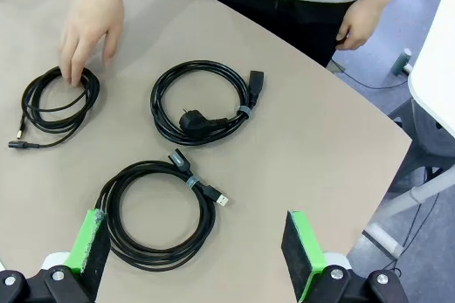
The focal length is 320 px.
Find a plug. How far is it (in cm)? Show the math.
Position in the image: (196, 125)
Edges: (179, 119), (215, 130)
Size in the image = √((215 - 179)² + (130 - 119)²) = 38 px
True size ≈ 5.2 cm
Depth = focal length × true size / size in the image = 320 × 5.2 / 38 = 43.8 cm
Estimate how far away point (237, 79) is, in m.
0.493
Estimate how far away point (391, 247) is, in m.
1.097
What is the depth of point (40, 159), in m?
0.472
